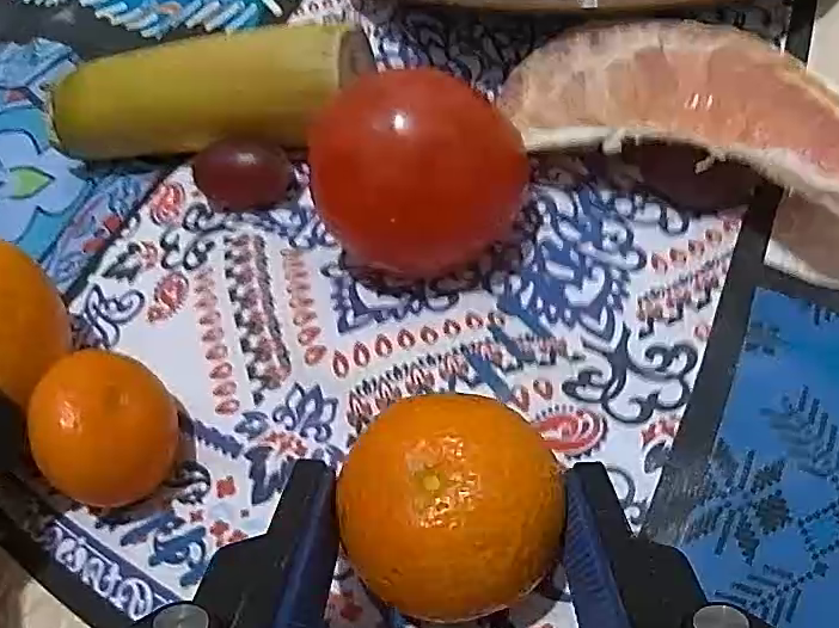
If the image were wrongly displayed as its mirror image, which way would one look from the red tomato at (420, 174) to find the long yellow-green fruit at (167, 99), left or right?
Answer:
right
Someone told to hand over the right one of the red tomato at (420, 174) and the long yellow-green fruit at (167, 99), as seen in this photo, gives the red tomato at (420, 174). Was that wrong?
Answer:
no
